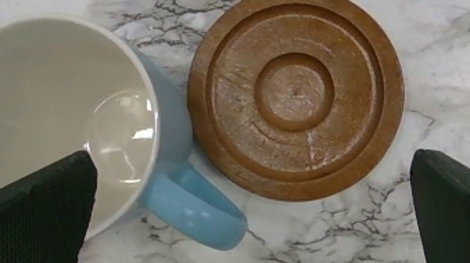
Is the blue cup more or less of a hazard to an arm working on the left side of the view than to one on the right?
More.

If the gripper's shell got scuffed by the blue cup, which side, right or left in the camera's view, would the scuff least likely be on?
Right.

